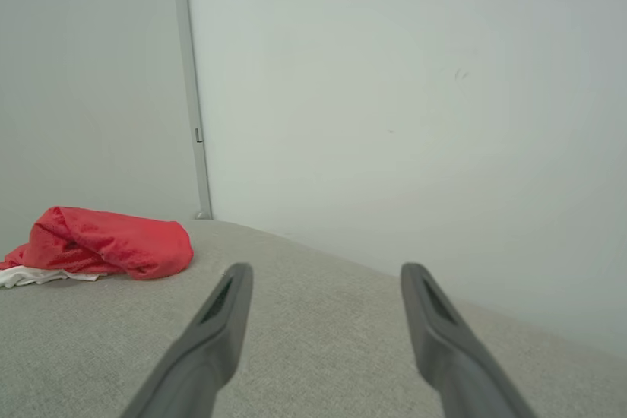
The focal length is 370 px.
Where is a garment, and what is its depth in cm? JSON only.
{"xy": [84, 240], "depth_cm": 41.4}
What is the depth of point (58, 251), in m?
0.403
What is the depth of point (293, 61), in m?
0.724
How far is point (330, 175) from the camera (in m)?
0.747
